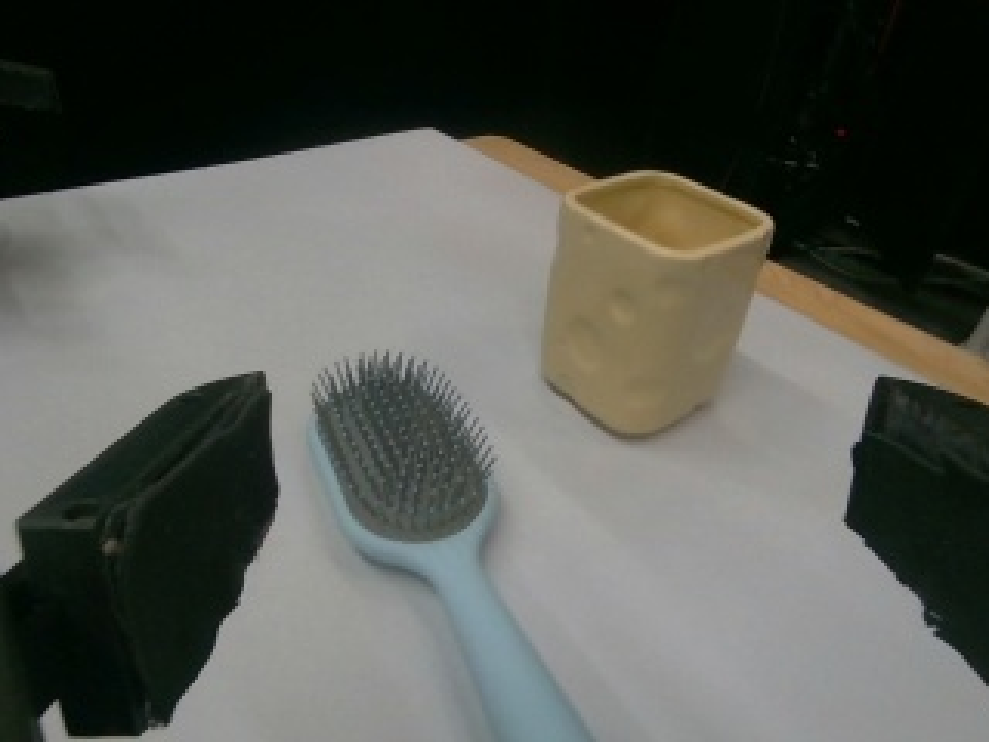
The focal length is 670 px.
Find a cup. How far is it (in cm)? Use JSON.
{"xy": [650, 292], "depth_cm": 29.8}
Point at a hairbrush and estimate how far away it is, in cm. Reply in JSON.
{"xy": [418, 493], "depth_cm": 27.9}
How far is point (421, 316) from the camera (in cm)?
43.4
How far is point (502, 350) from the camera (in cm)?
41.1
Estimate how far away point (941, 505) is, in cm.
7.1
